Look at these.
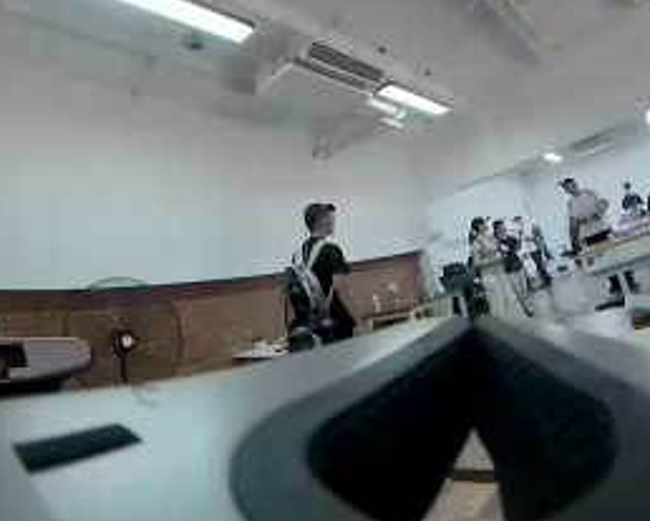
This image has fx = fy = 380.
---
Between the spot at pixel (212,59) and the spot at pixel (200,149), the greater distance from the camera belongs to the spot at pixel (200,149).
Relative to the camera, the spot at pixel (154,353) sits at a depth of 336 cm.
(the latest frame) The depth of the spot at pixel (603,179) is 493 cm.
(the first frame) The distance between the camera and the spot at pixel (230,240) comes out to 388 cm.
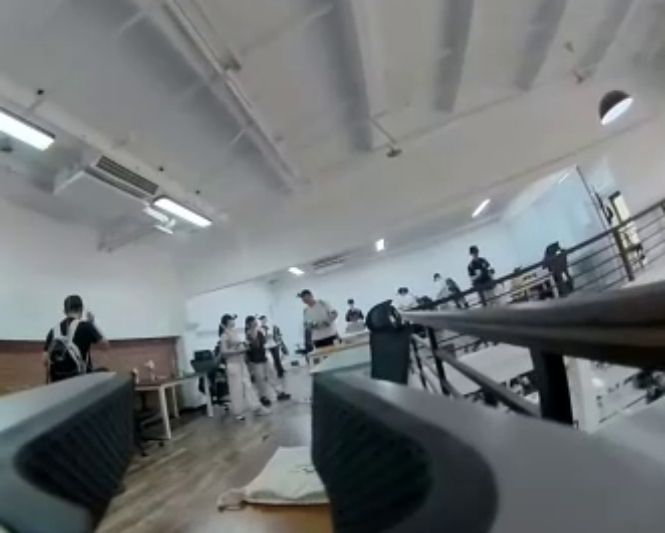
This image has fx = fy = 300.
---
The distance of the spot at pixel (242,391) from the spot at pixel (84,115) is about 411 cm.
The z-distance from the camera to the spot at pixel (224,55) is 217 cm.
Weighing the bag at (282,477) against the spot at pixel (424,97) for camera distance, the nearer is the bag at (282,477).
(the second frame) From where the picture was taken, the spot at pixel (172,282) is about 492 cm away.
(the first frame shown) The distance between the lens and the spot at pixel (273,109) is 410 cm.
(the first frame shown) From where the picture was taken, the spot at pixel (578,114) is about 372 cm away.
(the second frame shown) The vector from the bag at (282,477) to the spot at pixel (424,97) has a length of 490 cm.
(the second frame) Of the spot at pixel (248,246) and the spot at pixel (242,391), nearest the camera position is the spot at pixel (242,391).
